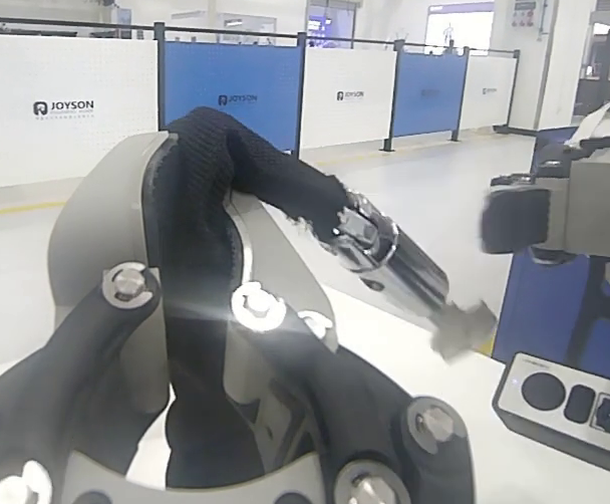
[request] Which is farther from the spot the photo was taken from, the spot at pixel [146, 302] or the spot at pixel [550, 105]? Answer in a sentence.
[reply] Of the spot at pixel [146, 302] and the spot at pixel [550, 105], the one sitting further away is the spot at pixel [550, 105].
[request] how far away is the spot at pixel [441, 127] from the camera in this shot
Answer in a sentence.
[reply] In this image, the depth of the spot at pixel [441, 127] is roughly 5.28 metres.
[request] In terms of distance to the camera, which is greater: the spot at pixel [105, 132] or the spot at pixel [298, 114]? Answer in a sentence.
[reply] Between the spot at pixel [105, 132] and the spot at pixel [298, 114], the object deeper in the scene is the spot at pixel [298, 114].
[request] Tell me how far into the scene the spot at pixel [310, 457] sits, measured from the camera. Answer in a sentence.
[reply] Seen from the camera, the spot at pixel [310, 457] lies at a depth of 0.08 metres.
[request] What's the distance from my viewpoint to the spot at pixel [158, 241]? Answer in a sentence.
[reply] From the viewpoint of this photo, the spot at pixel [158, 241] is 0.11 metres away.
